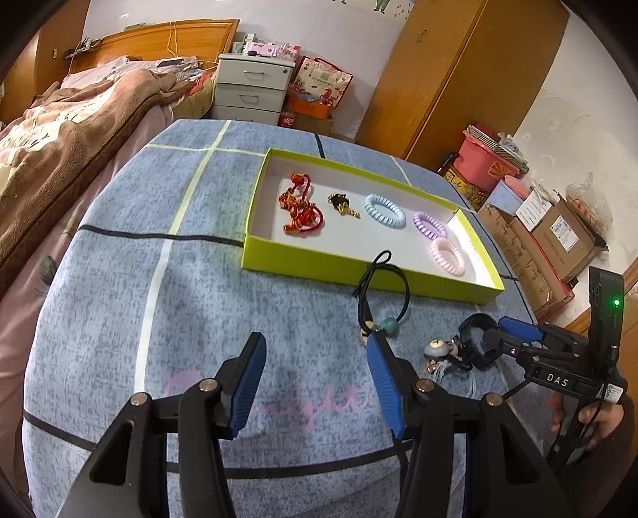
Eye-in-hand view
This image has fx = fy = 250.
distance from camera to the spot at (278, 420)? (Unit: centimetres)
12.0
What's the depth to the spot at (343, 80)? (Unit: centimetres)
120.5
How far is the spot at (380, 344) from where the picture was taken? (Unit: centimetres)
10.4
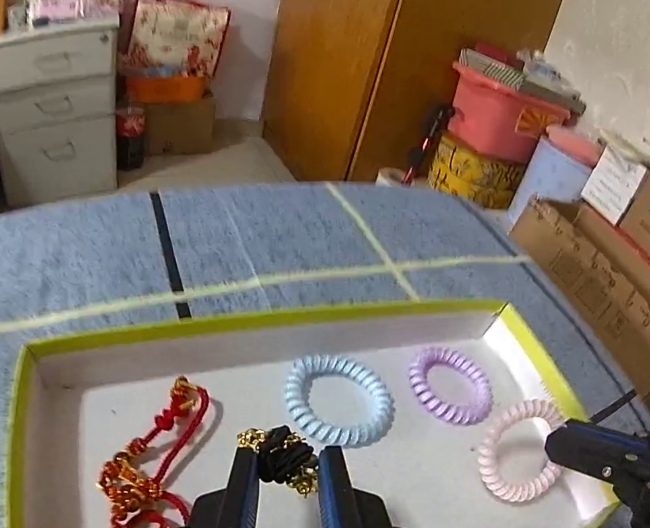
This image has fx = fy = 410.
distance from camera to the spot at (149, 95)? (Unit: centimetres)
128.6
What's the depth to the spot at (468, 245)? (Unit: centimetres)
36.7
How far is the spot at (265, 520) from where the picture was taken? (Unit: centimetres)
14.2
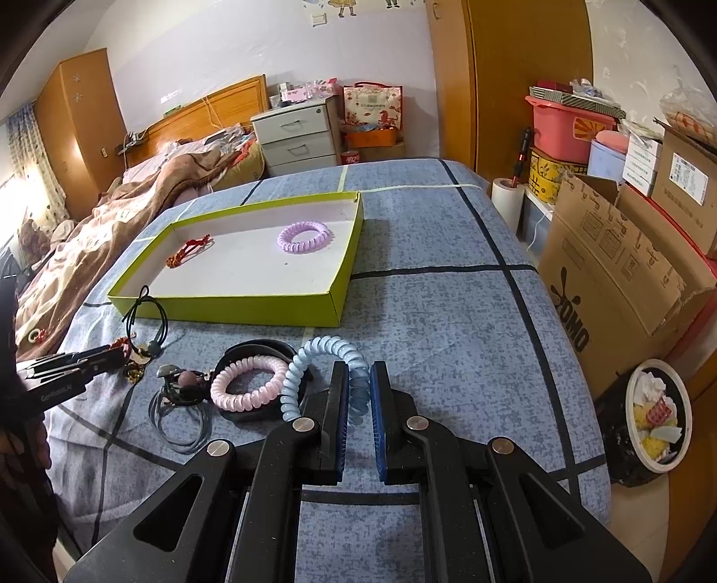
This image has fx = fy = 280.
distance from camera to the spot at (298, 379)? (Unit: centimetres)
13.8
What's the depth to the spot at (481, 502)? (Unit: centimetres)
5.5
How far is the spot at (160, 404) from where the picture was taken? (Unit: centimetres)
15.8
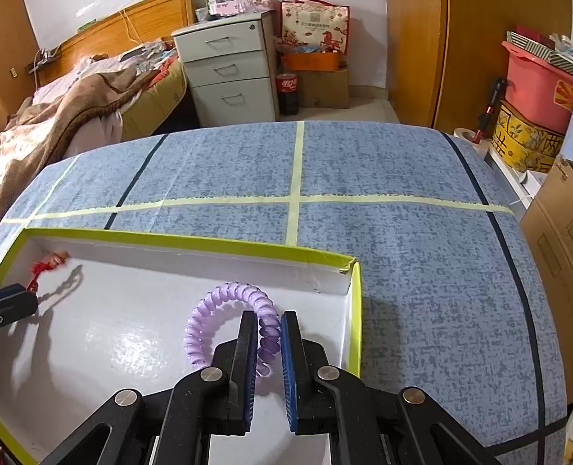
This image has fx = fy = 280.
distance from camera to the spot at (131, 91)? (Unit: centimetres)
84.2
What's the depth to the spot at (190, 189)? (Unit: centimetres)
21.5
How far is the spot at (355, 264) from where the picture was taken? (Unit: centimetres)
12.0
